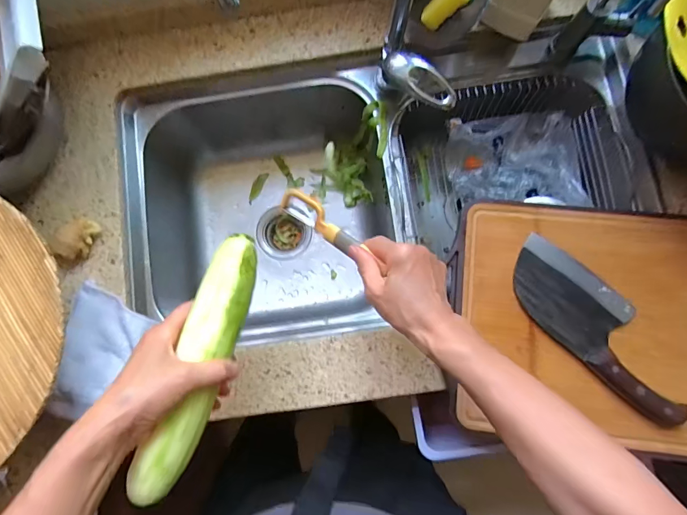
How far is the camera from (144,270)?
0.55 metres

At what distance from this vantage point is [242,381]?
1.666ft

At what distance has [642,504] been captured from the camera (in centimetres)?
27.5

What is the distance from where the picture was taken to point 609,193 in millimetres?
601

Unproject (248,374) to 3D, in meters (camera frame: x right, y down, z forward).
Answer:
(-0.128, 0.156, 0.510)

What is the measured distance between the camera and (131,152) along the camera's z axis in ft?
1.88

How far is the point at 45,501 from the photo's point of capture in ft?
0.83

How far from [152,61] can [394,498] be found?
662 millimetres

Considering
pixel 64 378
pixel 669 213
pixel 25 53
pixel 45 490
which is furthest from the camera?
pixel 669 213

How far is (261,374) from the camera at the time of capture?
1.675 feet

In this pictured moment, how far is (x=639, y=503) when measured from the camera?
0.903 ft

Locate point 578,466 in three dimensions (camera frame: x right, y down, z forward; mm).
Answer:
(173, 155, 297)

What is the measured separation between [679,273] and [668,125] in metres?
0.20

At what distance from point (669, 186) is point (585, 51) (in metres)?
0.23

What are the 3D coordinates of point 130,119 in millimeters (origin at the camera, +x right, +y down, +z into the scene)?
(-331, -214, 579)

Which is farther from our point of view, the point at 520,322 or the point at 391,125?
the point at 391,125

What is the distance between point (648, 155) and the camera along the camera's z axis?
0.56 meters

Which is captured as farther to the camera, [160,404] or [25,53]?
[25,53]

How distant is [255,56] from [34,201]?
1.272ft

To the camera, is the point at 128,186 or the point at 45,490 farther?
the point at 128,186

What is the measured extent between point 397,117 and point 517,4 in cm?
21.5

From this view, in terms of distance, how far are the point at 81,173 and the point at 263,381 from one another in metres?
0.40

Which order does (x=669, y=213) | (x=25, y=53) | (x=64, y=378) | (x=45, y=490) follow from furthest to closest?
(x=669, y=213), (x=64, y=378), (x=25, y=53), (x=45, y=490)
